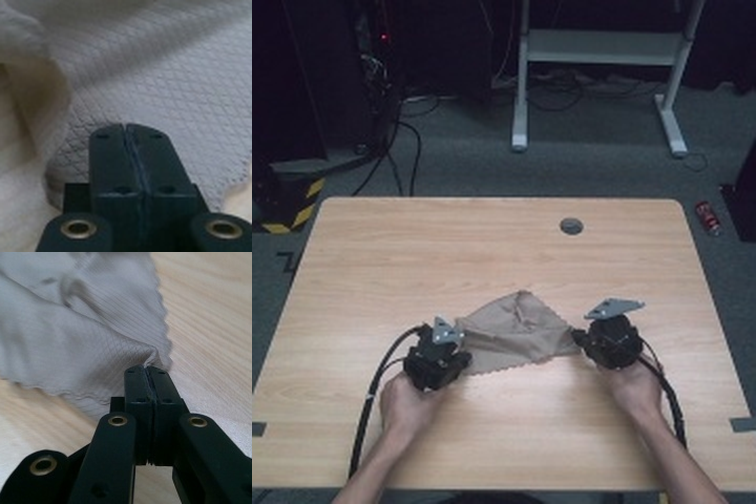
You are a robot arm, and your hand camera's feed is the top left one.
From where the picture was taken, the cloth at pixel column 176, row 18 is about 0.122 m away.
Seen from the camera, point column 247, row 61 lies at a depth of 0.121 m.
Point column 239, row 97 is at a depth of 0.113 m.
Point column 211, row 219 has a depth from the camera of 0.074 m.
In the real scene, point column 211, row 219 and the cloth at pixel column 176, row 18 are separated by 0.066 m, point to point.
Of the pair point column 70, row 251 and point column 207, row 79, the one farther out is point column 207, row 79.
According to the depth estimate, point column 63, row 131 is 0.099 m from the camera.
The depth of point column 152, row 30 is 0.118 m.
